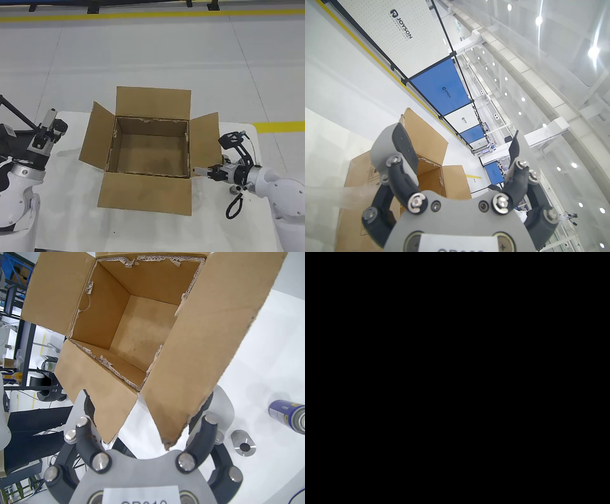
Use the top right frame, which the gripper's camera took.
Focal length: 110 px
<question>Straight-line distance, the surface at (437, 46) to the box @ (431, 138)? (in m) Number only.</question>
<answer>2.05</answer>
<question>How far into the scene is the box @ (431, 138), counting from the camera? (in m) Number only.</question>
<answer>0.47</answer>
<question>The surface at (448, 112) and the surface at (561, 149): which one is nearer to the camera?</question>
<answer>surface at (448, 112)</answer>
